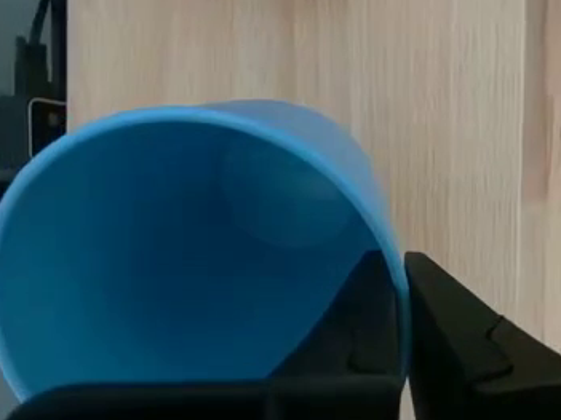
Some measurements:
Could you estimate how far the spot at pixel [219, 272] is from the camera (centimetres)?
16.5

Quick check: how far is the spot at pixel [24, 198] from the spot at pixel [245, 246] (centimetres)?
8.6

how far away is the spot at pixel [130, 358] from the camera in this shot
[centimetres]
12.7

What's the length of the vector from the spot at pixel [219, 272] to the spot at pixel [438, 371] (centimetres)?
10.0

Which lies at the greater depth: the spot at pixel [24, 198] or the spot at pixel [117, 281]?
spot at pixel [117, 281]

distance from camera to the spot at pixel [438, 371] (centimetres)?
7.3

Tell me the distance between the camera and the spot at pixel [445, 194]. [centimetres]
21.2

Give the depth of the spot at pixel [245, 246] relative to the camera. [centimetres]
17.7

